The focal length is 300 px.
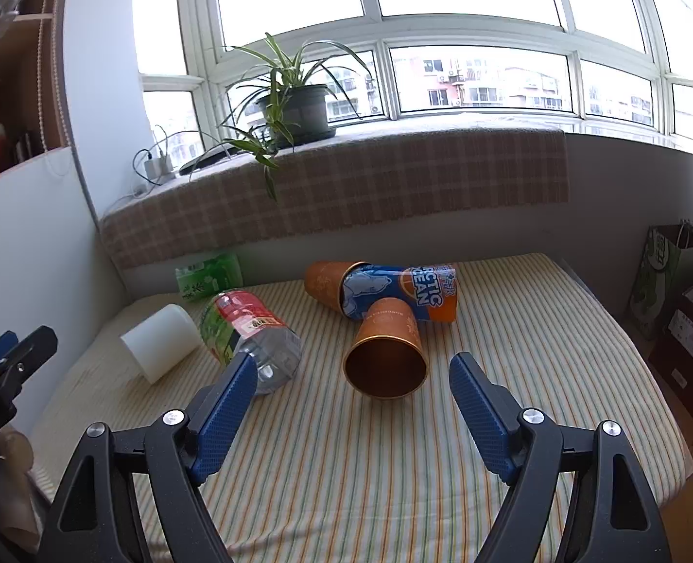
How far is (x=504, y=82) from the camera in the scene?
0.894 meters

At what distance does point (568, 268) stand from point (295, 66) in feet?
1.932

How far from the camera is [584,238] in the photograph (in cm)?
42.7

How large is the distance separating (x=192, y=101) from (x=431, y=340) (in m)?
1.209

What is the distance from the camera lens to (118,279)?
55.1 cm

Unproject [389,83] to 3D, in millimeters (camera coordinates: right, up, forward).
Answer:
(156, 743, 942)

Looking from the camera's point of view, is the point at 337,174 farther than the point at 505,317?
Yes

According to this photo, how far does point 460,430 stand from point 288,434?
0.148 m

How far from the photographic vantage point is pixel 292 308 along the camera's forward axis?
1.333 feet

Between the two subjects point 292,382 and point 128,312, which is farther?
point 128,312

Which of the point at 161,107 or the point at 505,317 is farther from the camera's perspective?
the point at 161,107

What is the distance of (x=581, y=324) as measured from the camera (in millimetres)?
264

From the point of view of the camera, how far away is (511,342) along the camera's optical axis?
0.277 meters

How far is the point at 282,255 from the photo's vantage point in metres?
0.495

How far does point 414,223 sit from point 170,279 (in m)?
0.483

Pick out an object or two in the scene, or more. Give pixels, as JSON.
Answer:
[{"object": "wide bay window", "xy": [457, 36]}]

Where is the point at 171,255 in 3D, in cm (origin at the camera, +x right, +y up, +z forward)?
(-34.1, 5.0, 51.0)

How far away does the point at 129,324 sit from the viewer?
444mm
